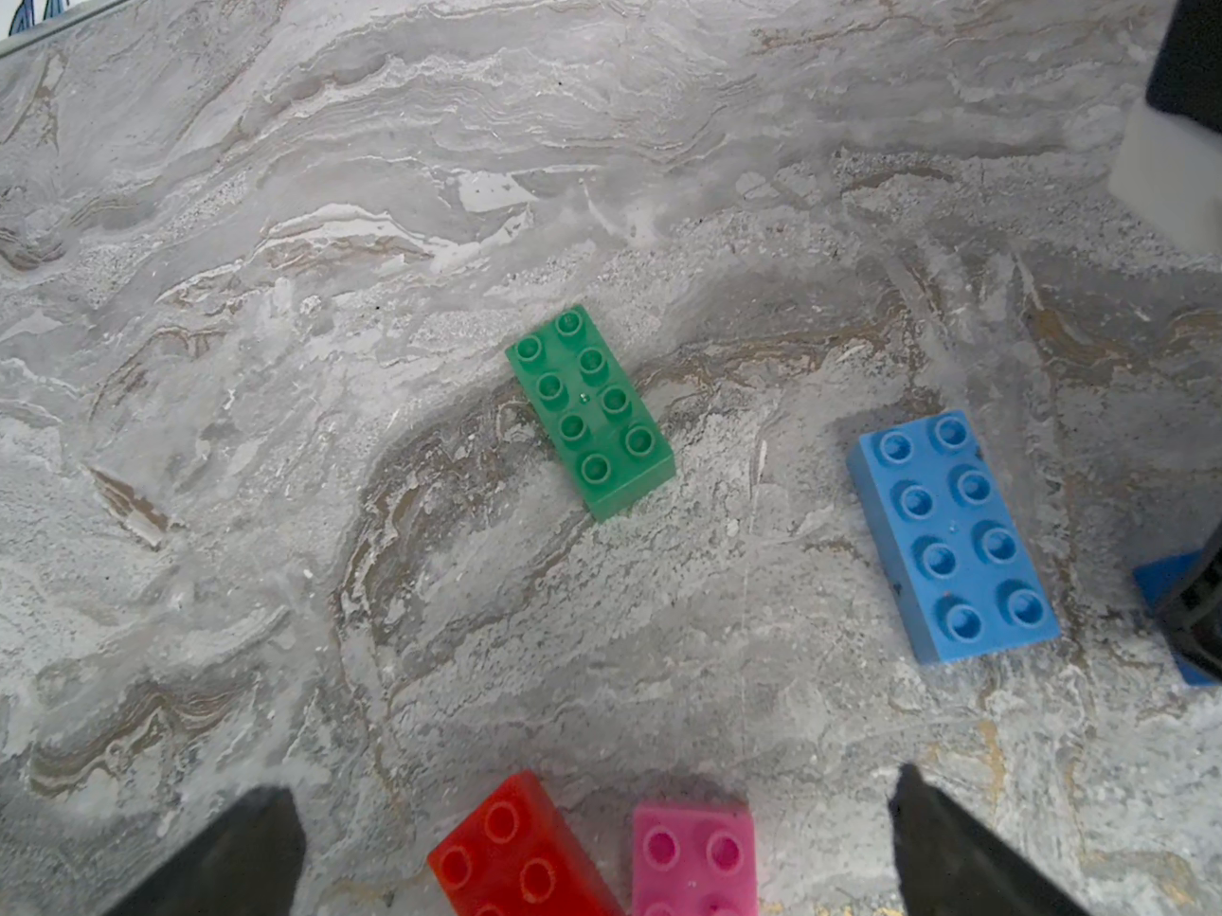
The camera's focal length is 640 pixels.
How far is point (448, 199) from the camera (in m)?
0.275
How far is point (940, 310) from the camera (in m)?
0.221
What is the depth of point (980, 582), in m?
0.174
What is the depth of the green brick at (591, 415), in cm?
21.8
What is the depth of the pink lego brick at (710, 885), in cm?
16.1
